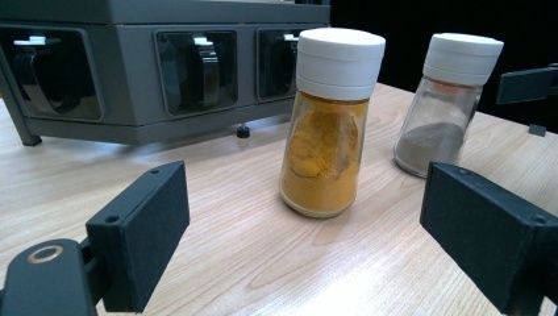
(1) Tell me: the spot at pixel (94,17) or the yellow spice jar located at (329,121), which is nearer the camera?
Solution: the yellow spice jar located at (329,121)
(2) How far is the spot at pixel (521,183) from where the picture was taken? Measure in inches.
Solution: around 11.3 in
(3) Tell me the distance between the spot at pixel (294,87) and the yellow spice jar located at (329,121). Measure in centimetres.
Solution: around 16.8 cm
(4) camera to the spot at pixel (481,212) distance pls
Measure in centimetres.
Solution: around 7.3 cm
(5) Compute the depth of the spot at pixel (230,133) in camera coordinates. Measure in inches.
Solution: around 13.8 in
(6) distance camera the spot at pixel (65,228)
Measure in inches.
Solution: around 7.7 in
